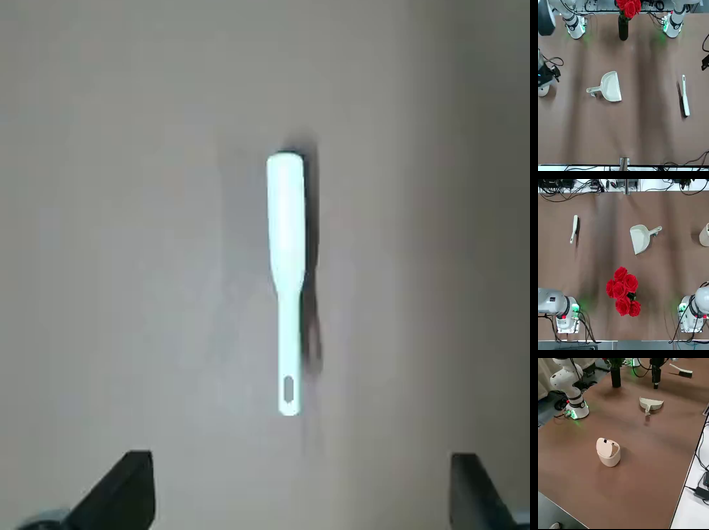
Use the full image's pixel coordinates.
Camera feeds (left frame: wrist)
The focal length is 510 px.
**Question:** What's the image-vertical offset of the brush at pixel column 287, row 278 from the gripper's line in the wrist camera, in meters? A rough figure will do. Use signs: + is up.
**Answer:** 0.02

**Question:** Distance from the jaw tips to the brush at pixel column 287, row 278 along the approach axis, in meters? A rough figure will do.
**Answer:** 0.39

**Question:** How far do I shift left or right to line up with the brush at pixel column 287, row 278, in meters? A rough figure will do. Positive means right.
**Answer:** -0.05

